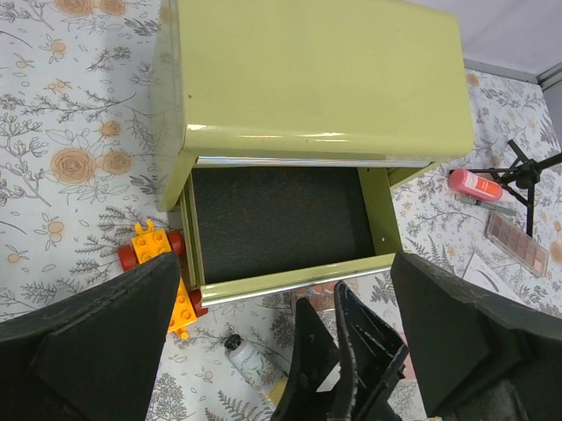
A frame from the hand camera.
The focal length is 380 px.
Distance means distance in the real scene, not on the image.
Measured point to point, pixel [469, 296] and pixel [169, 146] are twenty-seven centimetres apart.
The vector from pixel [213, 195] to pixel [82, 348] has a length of thirty-four centimetres.
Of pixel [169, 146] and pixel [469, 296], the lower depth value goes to pixel [469, 296].
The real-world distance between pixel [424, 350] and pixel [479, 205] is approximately fifty-six centimetres.
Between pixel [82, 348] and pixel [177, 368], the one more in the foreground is pixel [82, 348].
